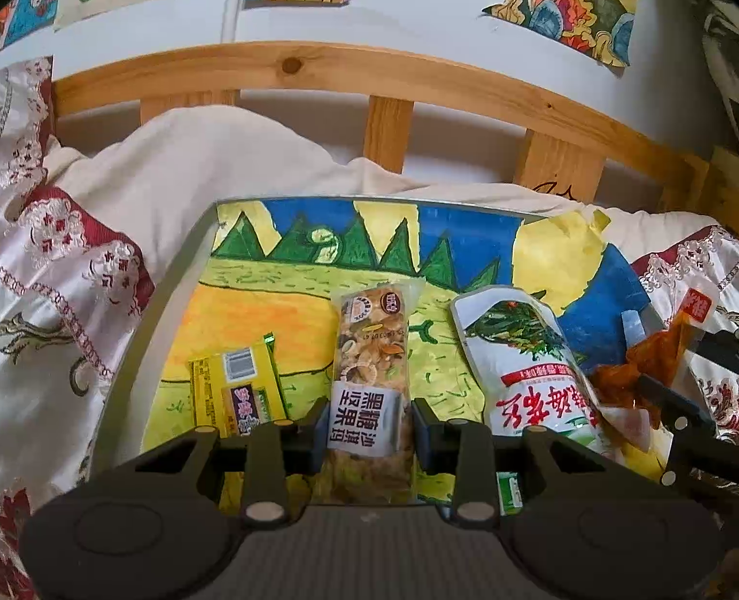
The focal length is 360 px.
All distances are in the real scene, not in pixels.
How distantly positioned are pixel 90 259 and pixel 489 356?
0.871 feet

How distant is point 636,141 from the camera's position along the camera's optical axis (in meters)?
0.35

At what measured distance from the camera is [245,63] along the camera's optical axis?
297 millimetres

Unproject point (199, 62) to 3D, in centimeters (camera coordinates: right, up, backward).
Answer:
(-18.0, 25.6, -28.9)

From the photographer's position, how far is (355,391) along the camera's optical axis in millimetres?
152

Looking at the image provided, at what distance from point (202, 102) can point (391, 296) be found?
1.012ft

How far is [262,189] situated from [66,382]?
227mm

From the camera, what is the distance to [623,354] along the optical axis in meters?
0.22

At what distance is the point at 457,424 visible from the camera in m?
0.10

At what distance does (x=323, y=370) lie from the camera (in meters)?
0.20

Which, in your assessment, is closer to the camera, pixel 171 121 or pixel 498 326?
pixel 498 326

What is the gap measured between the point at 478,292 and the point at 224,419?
7.01 inches

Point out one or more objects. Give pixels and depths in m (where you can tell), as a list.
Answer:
- grey tray (175, 284): 0.218 m
- wooden headboard (417, 86): 0.325 m
- yellow packet (238, 391): 0.175 m
- white-green pickle pouch (524, 367): 0.189 m
- clear-wrapped nut bar (373, 362)

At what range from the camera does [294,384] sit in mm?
194

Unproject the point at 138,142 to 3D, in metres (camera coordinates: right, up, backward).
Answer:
(-0.209, 0.146, -0.254)

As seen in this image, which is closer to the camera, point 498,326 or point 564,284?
point 498,326

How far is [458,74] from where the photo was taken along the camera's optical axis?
317 millimetres

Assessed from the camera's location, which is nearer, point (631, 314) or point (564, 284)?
point (631, 314)
